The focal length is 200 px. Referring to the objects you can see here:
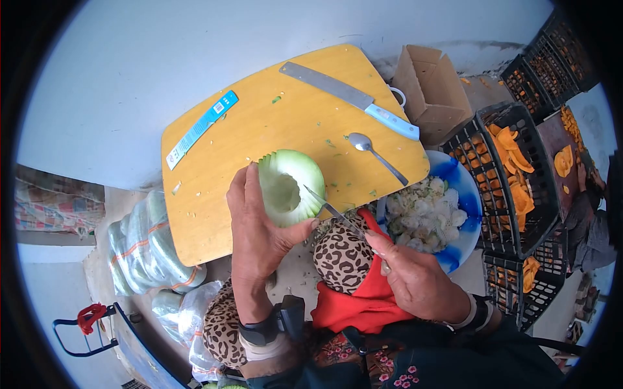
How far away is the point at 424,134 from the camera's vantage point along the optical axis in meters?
0.552

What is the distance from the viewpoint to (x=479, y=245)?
543 mm

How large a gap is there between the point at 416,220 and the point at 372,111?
0.362 m

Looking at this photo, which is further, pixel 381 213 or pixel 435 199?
pixel 435 199

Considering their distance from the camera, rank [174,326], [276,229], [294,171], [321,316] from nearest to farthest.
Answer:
[276,229] < [294,171] < [321,316] < [174,326]

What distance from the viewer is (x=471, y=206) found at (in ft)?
1.692

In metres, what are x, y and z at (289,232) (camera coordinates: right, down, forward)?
(-0.034, 0.037, 0.231)

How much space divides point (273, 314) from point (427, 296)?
193 mm

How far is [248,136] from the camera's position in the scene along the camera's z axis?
1.292ft

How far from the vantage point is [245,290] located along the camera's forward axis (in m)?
0.202

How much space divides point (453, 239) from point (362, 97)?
1.733 ft

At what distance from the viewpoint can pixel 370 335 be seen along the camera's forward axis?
24.5 centimetres

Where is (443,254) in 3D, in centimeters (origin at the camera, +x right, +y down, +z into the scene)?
(40.6, 17.7, 54.2)

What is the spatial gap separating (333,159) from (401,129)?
0.146 meters

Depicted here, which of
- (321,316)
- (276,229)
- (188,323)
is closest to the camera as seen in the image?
(276,229)

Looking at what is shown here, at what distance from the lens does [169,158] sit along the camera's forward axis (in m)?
0.406

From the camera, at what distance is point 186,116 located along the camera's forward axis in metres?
0.416

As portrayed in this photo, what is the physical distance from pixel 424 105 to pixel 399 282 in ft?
1.399

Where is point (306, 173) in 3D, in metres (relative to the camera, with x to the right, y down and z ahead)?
(-0.017, -0.035, 0.262)

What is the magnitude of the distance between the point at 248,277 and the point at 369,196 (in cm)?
24.6

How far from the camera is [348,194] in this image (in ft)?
1.180

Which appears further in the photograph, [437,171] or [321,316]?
[437,171]

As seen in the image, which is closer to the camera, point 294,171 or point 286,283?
point 294,171
